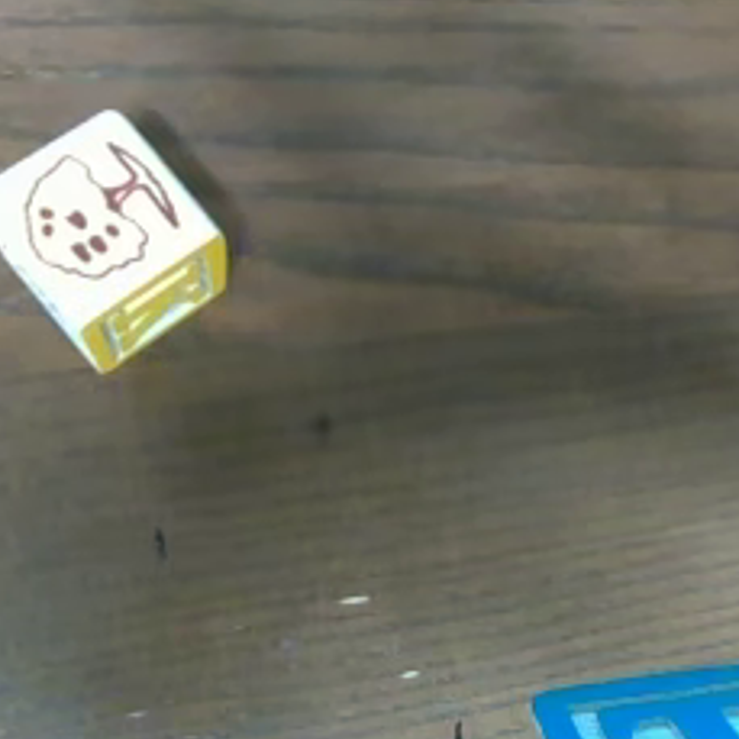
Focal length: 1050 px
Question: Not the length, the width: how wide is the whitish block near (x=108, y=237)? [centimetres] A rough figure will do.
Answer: 3 centimetres

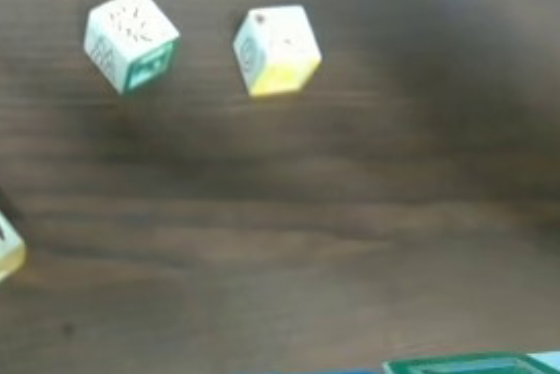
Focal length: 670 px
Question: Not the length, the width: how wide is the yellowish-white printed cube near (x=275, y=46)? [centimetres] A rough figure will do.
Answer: 4 centimetres

